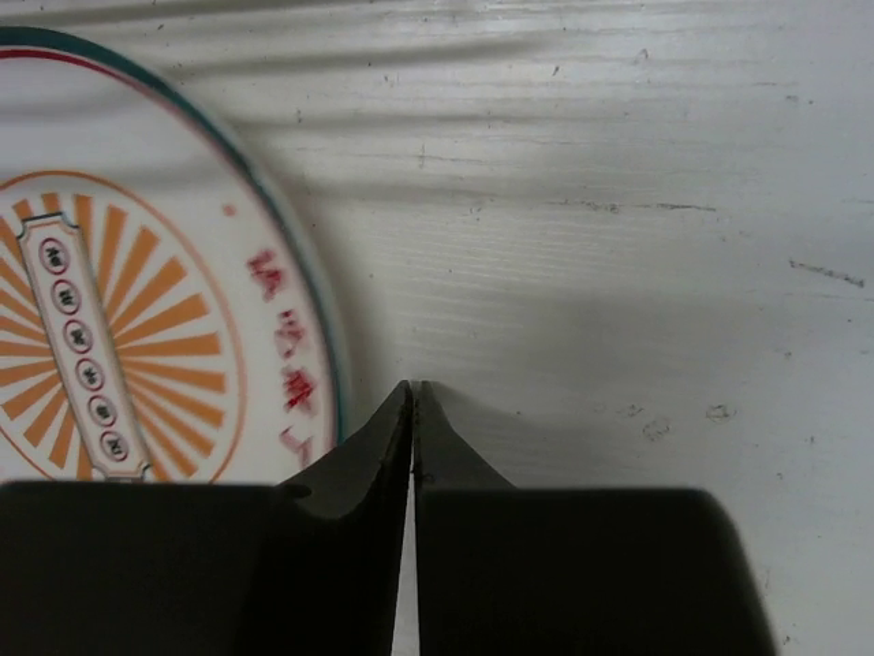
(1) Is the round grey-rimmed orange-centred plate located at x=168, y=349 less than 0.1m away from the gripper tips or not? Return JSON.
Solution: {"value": true}
